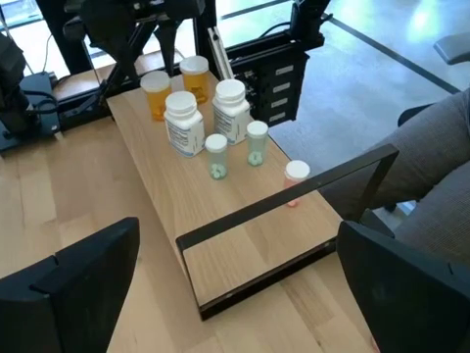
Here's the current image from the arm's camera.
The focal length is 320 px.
Is the white cap at <156, 79> found to the left or right of the small pink bottle at <298, 170> in this wrist-cam image?
A: left
B: right
-> A
To keep away from the white-capped medicine bottle at <182, 116>, should the gripper head left or head right?
A: left
B: right
-> B
With respect to the picture, does the white-capped medicine bottle at <182, 116> head down or up to reach the small pink bottle at <298, 170>?
A: up
B: down
-> B
Which direction on screen, down or up, brings the white cap at <156, 79> to the small pink bottle at <298, 170>?
A: down
B: up
-> A
